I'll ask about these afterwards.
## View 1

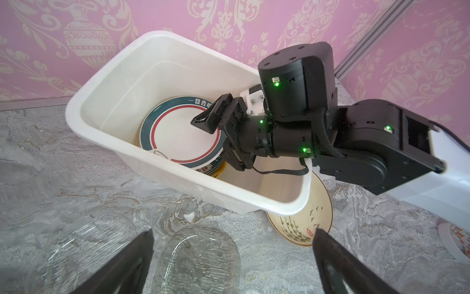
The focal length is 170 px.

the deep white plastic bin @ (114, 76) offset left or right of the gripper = 175 millimeters left
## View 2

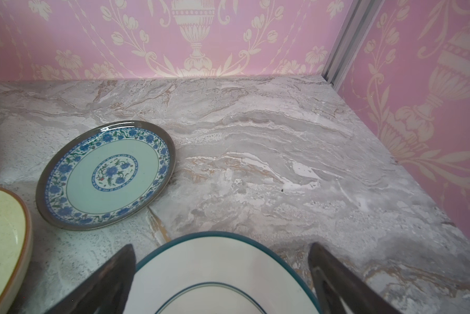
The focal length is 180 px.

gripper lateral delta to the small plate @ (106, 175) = 140 millimeters left
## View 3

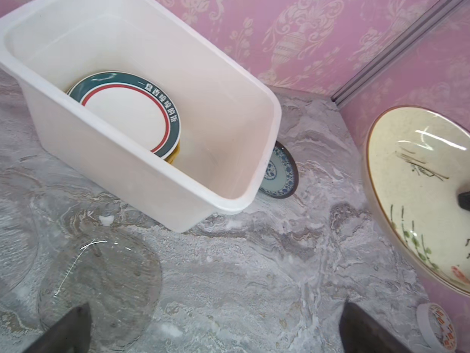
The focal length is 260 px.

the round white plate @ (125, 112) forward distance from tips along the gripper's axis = 375 millimeters
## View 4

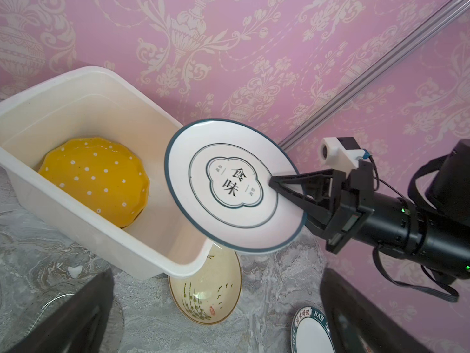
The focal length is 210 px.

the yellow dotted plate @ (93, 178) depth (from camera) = 430 millimeters
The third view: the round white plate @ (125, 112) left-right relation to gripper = left
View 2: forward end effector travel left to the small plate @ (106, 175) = 124 millimeters
